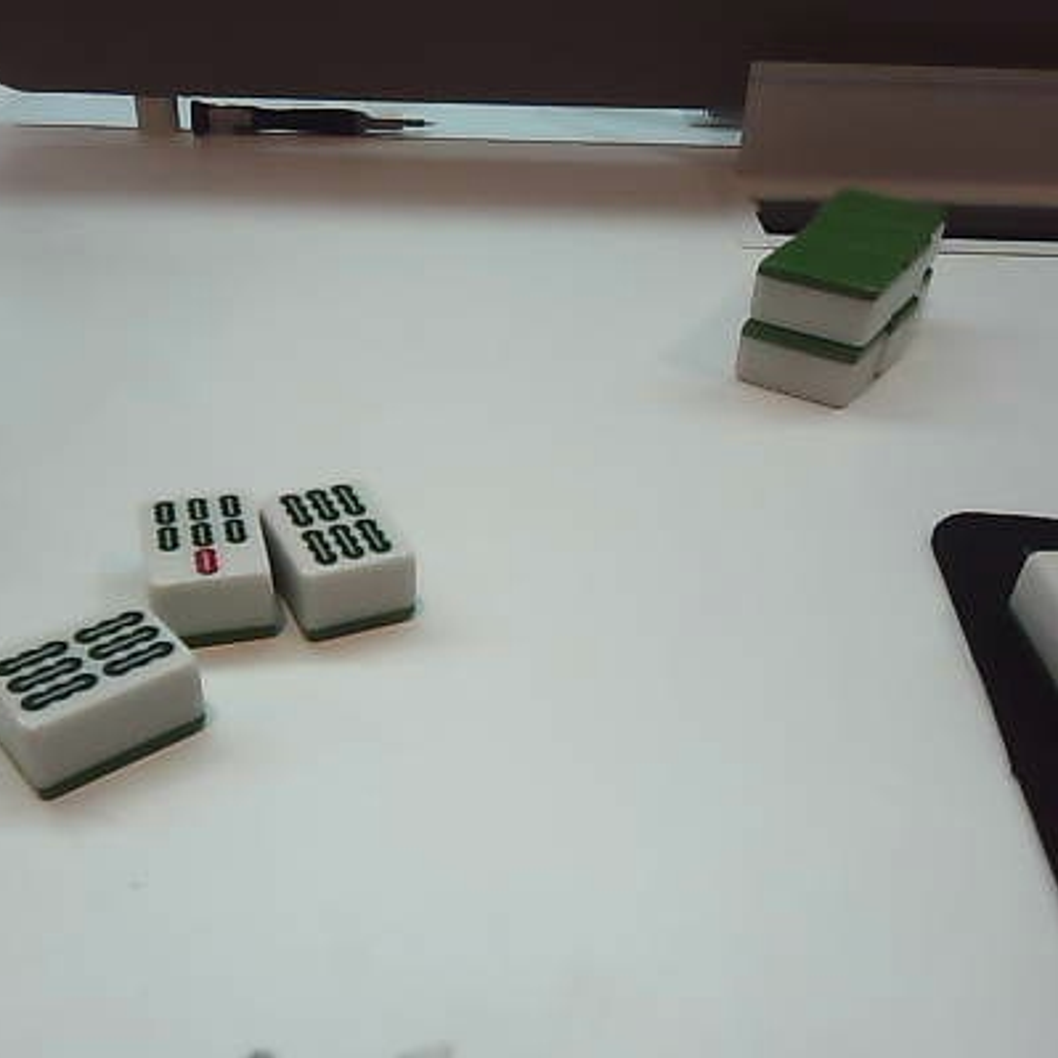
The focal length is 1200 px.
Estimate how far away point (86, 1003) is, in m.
0.240
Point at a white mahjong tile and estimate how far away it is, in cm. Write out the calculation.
Position in the image: (80, 701)
Opposite edges: (64, 631), (124, 761)
Size in pixels = √((124 - 64)² + (761 - 631)²) = 143 px
True size ≈ 3.5 cm
Distance = focal length × true size / size in pixels = 1200 × 3.5 / 143 = 29.4 cm
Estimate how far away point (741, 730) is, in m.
0.305
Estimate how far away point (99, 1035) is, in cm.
23.4
